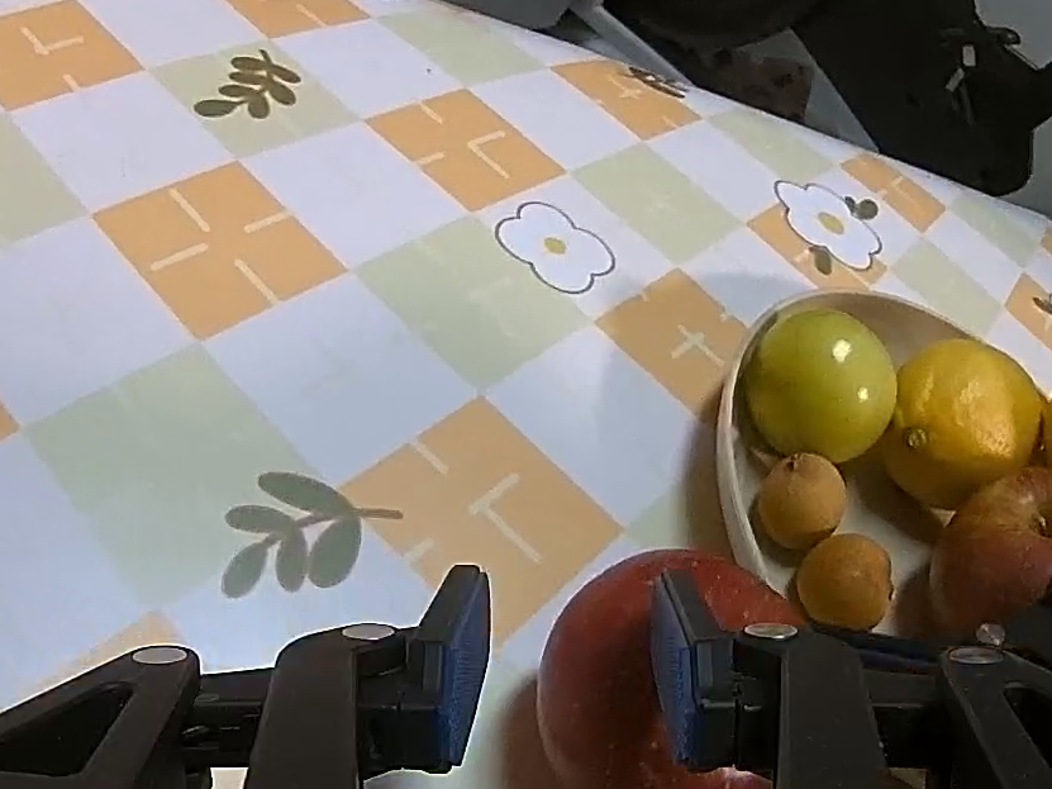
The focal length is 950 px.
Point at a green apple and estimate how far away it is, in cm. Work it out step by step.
Position in the image: (819, 376)
Edge pixels: (746, 371), (896, 397)
Apparent size = sqrt((896 - 746)^2 + (397 - 371)^2) = 152 px
Physical size: about 4.6 cm
Depth = focal length * physical size / apparent size = 950 * 4.6 / 152 = 28.8 cm
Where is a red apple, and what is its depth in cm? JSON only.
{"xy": [1029, 526], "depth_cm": 24.2}
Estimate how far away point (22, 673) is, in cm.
16.8
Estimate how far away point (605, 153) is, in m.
0.376
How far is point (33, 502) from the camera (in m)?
0.192
